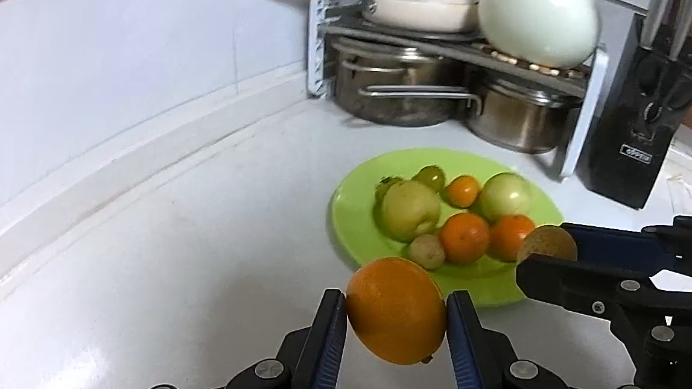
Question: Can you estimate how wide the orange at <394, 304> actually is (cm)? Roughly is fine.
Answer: 3 centimetres.

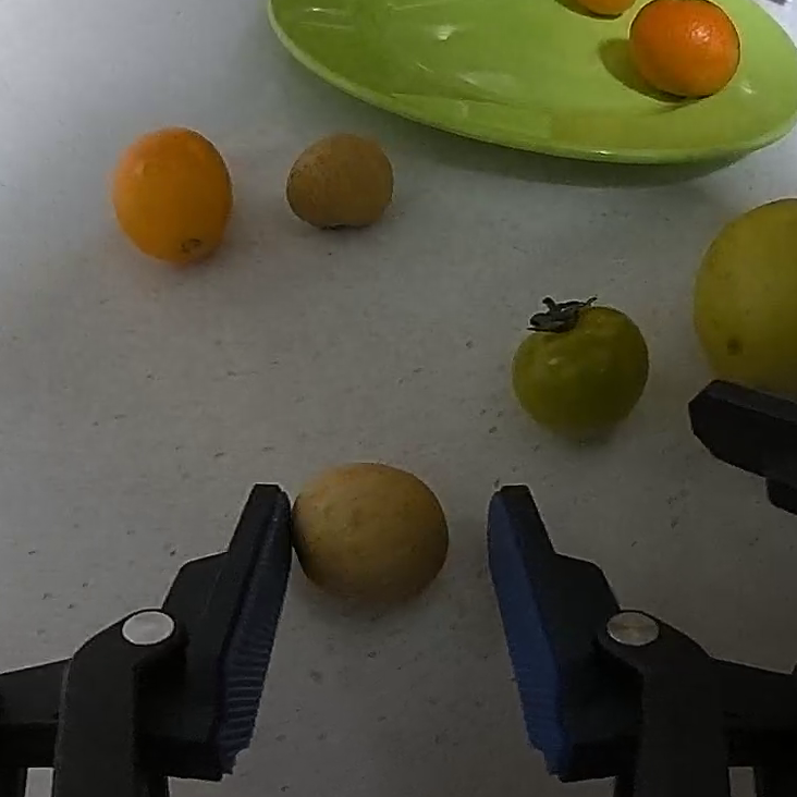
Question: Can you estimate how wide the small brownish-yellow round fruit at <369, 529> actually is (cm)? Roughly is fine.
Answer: 3 centimetres.

